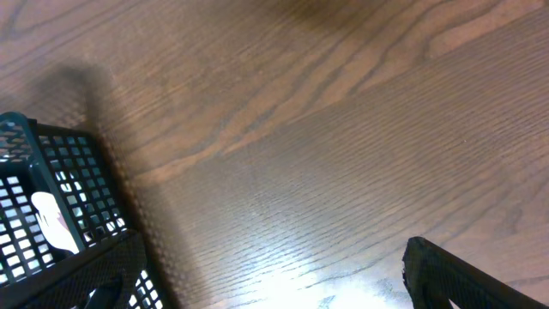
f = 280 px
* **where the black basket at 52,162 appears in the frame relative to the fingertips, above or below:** above
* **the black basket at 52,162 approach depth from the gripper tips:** 0.151 m
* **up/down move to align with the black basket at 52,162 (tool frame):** down 0.040 m
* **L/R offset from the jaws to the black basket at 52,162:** left 0.200 m
